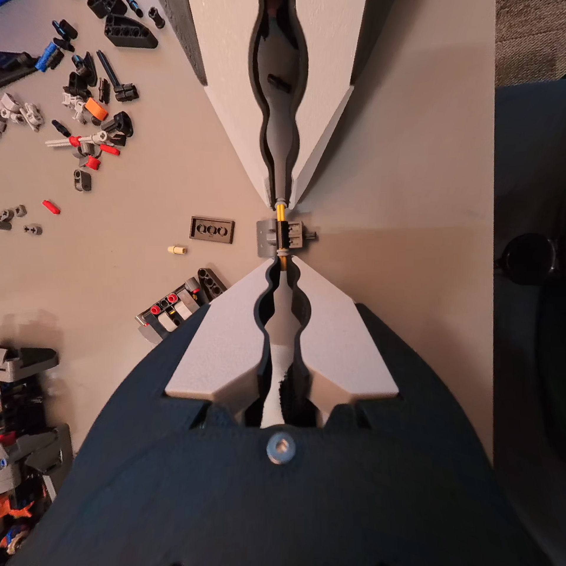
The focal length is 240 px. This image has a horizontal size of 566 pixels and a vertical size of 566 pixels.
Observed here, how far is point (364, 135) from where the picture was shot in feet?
0.477

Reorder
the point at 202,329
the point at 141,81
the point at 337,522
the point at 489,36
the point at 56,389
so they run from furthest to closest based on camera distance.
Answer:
the point at 56,389 → the point at 141,81 → the point at 489,36 → the point at 202,329 → the point at 337,522

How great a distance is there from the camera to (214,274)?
0.555 feet

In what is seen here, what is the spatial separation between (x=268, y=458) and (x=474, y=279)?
0.147m

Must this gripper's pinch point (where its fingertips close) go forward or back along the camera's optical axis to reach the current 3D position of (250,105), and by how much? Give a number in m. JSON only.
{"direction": "back", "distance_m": 0.050}

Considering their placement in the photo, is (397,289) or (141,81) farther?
(141,81)

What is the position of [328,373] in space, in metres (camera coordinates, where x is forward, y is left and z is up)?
(0.068, -0.013, -0.026)

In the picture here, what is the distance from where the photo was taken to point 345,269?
0.151 metres

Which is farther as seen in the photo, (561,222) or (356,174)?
(561,222)

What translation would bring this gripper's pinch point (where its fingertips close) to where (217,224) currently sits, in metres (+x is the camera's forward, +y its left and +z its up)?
(0.016, 0.046, 0.026)

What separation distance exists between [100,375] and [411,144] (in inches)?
11.10

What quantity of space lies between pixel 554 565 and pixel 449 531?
28.3 centimetres

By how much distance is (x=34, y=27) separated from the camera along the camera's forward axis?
7.70 inches

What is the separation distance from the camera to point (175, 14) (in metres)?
0.084

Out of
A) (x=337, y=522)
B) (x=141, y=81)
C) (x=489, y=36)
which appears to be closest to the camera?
(x=337, y=522)

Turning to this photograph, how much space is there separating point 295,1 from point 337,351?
120 millimetres

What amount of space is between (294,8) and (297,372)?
0.124 m

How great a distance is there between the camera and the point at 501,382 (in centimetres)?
18.4

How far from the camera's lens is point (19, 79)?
0.661 ft

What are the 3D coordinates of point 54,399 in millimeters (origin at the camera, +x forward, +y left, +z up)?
(208, 200, -102)

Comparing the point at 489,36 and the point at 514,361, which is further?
the point at 514,361

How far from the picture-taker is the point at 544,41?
711 millimetres

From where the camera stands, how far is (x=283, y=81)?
5.92 inches

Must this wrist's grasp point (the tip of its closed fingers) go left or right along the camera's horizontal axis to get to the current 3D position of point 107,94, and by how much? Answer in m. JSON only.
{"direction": "left", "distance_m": 0.135}

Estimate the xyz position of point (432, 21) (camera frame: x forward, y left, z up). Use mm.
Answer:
(135, -85, 149)

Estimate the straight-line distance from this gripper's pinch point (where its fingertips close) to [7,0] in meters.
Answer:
0.324

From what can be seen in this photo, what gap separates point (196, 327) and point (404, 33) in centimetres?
19.8
